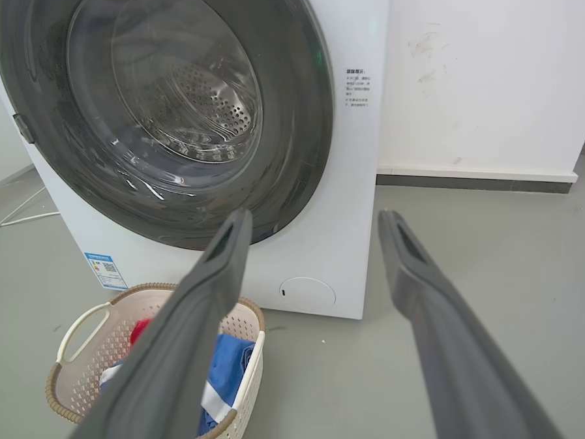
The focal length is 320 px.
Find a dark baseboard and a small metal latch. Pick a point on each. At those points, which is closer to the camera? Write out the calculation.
Dark baseboard: pixel (385, 180), depth ≈ 113.0 cm
Small metal latch: pixel (25, 134), depth ≈ 49.0 cm
Compare the depths: 49.0 < 113.0
Closer: small metal latch
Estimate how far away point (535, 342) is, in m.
0.635
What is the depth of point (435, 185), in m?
1.116
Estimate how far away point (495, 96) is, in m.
0.936
